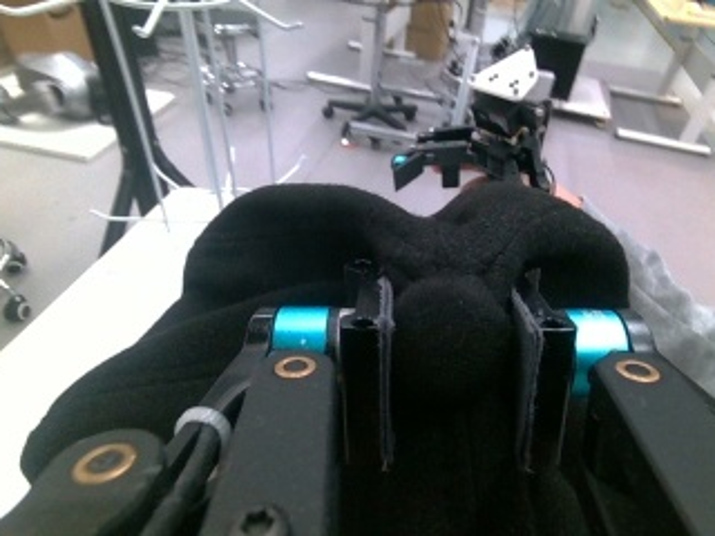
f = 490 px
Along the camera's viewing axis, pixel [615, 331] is 8 centimeters out.
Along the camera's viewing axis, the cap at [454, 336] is 8 centimeters out.
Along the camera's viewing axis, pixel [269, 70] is 285 centimeters out.
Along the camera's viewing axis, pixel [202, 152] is 209 centimeters out.
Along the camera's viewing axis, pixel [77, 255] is 159 centimeters out.
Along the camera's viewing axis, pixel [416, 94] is 259 centimeters out.
